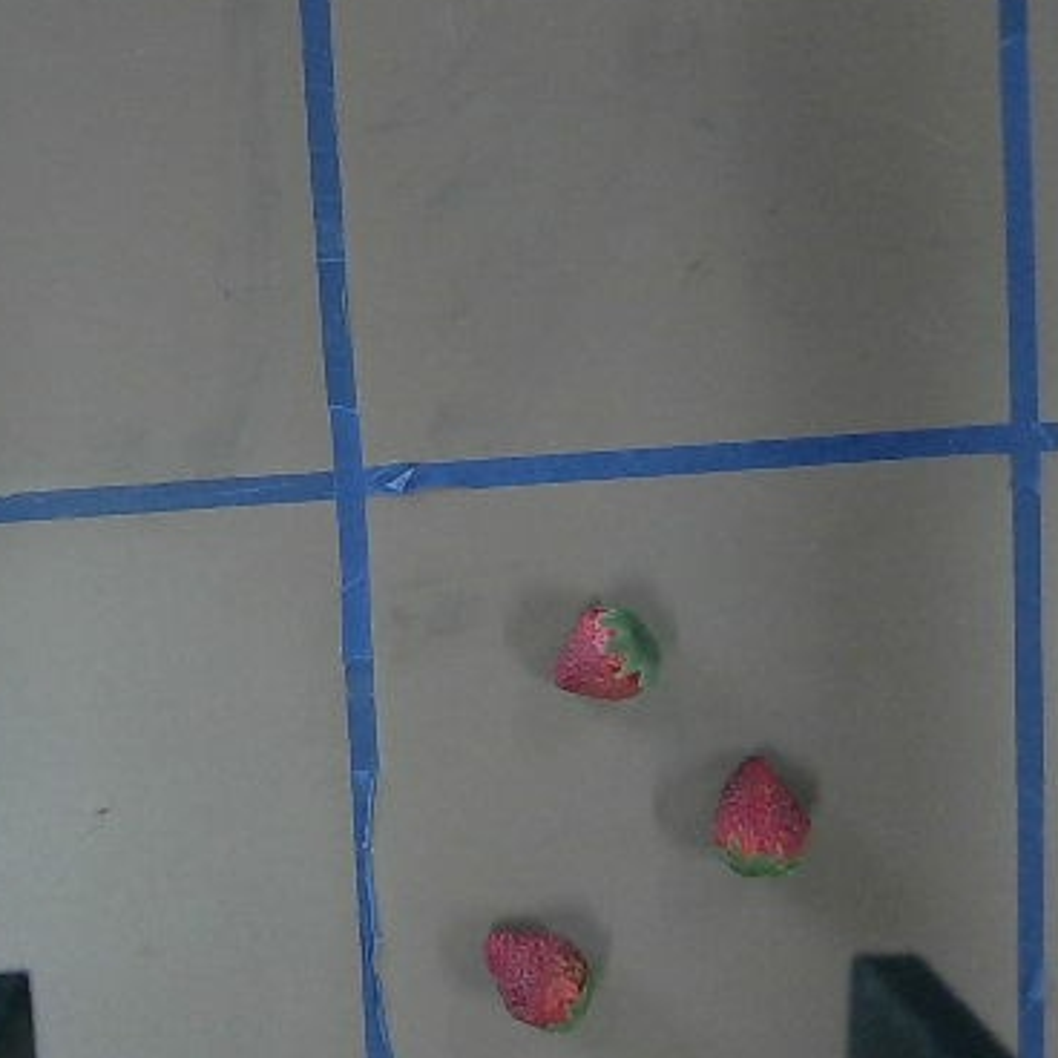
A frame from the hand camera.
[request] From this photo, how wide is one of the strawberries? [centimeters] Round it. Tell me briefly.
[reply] It measures about 3 cm.
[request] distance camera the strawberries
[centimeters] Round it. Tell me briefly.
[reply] Roughly 44 cm from the viewpoint.
